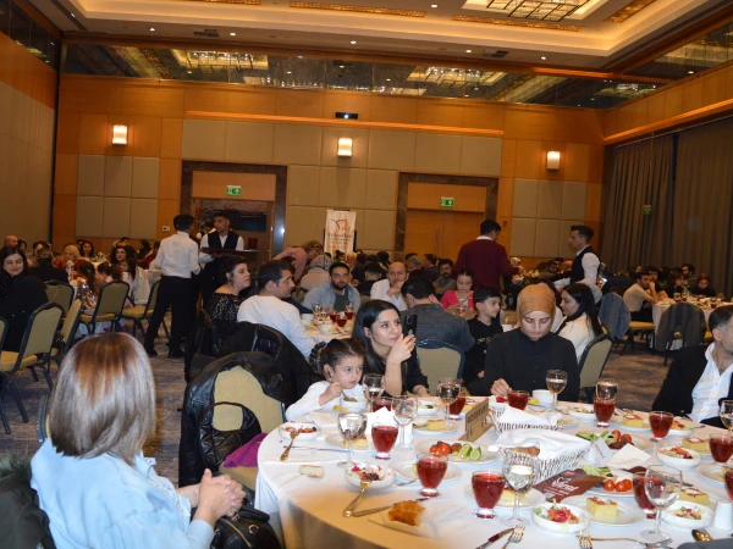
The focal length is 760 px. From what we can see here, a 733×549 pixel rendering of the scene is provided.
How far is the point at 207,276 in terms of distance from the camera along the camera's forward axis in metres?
9.05

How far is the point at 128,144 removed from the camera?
14.9 metres

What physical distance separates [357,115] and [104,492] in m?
14.0

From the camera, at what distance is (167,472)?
14.5ft

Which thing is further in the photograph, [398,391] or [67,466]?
[398,391]

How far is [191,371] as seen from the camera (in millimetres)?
4946

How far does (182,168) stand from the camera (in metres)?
15.0

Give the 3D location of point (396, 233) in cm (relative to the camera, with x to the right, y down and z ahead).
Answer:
(61, -83, 1548)

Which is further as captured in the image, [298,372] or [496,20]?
[496,20]

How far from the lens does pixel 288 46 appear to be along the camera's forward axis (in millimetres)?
14691

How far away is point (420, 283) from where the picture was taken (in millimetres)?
5443

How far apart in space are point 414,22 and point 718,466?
12.4 m

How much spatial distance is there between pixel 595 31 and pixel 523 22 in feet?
4.54

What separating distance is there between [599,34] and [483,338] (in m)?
10.4

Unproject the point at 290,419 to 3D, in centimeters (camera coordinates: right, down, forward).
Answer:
(-30, 56, 297)

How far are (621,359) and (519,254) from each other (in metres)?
6.04

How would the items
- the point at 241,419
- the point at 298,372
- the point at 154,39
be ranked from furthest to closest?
the point at 154,39 > the point at 298,372 > the point at 241,419

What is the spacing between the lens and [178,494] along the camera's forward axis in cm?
203

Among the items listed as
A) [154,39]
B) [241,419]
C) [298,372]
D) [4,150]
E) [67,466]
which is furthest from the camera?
[154,39]

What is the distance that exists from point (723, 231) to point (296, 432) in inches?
455

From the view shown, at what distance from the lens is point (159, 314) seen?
8383 mm

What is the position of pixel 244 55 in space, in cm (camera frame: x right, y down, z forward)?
(-236, -426, 1482)

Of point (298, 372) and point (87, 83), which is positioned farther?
point (87, 83)
